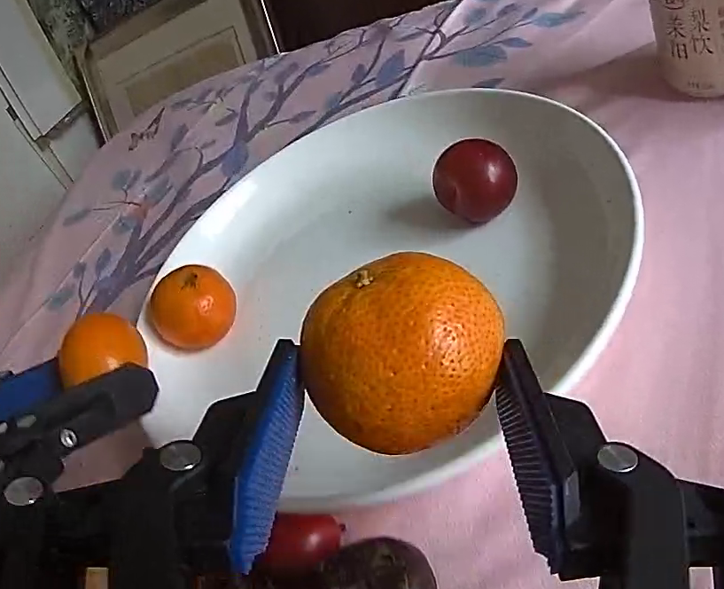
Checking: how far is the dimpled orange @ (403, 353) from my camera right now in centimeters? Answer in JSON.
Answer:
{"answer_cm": 10.8}
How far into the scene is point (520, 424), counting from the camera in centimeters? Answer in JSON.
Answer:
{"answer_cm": 9.7}
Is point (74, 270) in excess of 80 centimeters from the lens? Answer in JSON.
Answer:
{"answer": false}
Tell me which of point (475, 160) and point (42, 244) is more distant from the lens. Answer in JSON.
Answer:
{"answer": "point (42, 244)"}
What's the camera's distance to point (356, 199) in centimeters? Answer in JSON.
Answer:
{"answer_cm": 32.2}
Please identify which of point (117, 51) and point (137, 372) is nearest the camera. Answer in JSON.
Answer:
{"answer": "point (137, 372)"}
